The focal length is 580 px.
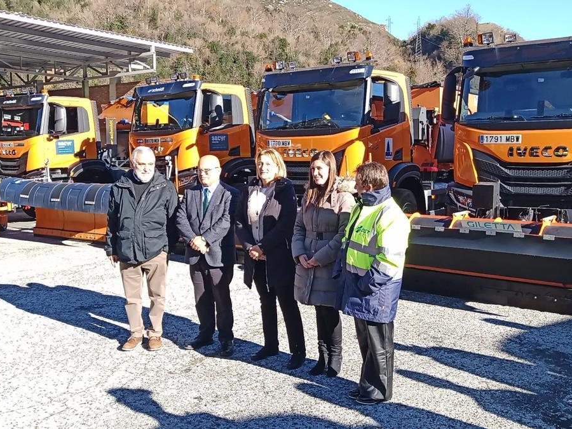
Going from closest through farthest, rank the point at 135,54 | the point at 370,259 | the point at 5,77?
the point at 370,259, the point at 135,54, the point at 5,77

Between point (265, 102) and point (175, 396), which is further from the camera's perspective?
point (265, 102)

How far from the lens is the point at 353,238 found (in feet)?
11.7

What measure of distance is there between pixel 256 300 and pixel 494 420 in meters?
3.19

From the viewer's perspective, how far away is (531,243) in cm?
490

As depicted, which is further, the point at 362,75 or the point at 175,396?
the point at 362,75

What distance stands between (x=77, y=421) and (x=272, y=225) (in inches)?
70.6

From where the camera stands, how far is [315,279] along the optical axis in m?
3.92

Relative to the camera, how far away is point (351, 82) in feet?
24.6

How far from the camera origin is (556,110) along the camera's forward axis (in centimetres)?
566

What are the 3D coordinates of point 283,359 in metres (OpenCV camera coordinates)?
(-0.02, 1.13, 4.51)

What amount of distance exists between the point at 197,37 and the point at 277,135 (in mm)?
29851

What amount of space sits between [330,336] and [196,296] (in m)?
1.21

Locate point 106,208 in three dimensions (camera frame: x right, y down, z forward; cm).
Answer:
(-270, -10, 880)

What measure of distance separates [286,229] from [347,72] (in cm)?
388

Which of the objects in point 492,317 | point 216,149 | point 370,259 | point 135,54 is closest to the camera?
point 370,259

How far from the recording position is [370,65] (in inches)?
296

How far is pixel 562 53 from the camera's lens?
5.71 meters

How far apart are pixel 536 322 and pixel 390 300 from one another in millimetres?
2338

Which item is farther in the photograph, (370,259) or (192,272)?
(192,272)

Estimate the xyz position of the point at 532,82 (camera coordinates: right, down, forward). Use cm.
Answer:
(254, -136, 589)

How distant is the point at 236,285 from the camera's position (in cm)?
677

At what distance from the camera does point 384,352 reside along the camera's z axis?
359 centimetres
